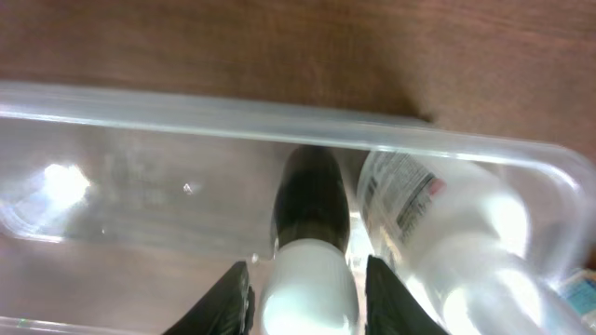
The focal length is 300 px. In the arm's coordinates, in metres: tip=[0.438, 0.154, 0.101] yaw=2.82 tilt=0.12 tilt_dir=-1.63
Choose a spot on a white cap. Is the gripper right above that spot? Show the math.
White cap: pixel (309, 298)
Going straight down, the gripper lands at: (294, 277)
Offset right in the image ≈ 0.005 m
Offset up in the image ≈ 0.007 m, ignoring height (the point only appears below the landing spot because of the viewpoint)
Image right, in the arm's axes = (cos(yaw), sin(yaw)) = (cos(2.82), sin(2.82)) = (-0.949, 0.316)
Image up, in the arm's axes = (-sin(yaw), cos(yaw)) = (-0.316, -0.949)
Move = offset right × image right + offset up × image up = 0.005 × (-0.949, 0.316) + 0.007 × (-0.316, -0.949) = (-0.007, -0.005) m
Goal = tip + move = (0.438, 0.154) + (-0.007, -0.005) = (0.431, 0.149) m
Distance to move = √((-0.007)² + (-0.005)²) = 0.009 m
Lined up (within 0.02 m)? 0.009 < 0.02, so yes
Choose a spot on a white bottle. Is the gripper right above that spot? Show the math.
White bottle: pixel (445, 215)
Going straight down, the gripper lands at: (294, 277)
Offset right in the image ≈ 0.049 m
Offset up in the image ≈ 0.017 m
Image right, in the arm's axes = (cos(yaw), sin(yaw)) = (cos(2.82), sin(2.82)) = (-0.949, 0.316)
Image up, in the arm's axes = (-sin(yaw), cos(yaw)) = (-0.316, -0.949)
Move = offset right × image right + offset up × image up = 0.049 × (-0.949, 0.316) + 0.017 × (-0.316, -0.949) = (-0.052, -0.001) m
Goal = tip + move = (0.438, 0.154) + (-0.052, -0.001) = (0.386, 0.153) m
Distance to move = √((-0.052)² + (-0.001)²) = 0.052 m
Lined up (within 0.02 m)? 0.052 ≥ 0.02, so no
